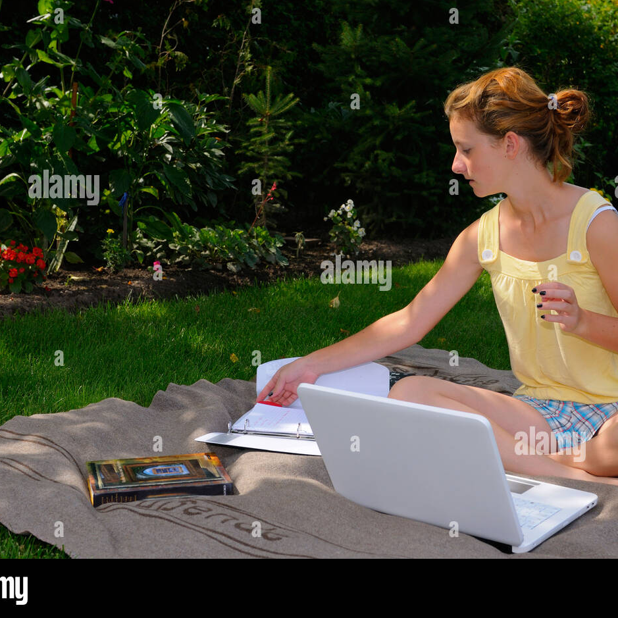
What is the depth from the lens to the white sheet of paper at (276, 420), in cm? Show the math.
Opposite edges: (229, 427), (313, 434)
True span parallel to the image plane ≈ 29.4 cm
Apparent span = √((313 - 229)² + (434 - 427)²) = 84 px
Focal length ≈ 830 px
Distance = focal length × true span / apparent span = 830 × 29.4 / 84 = 290.5 cm
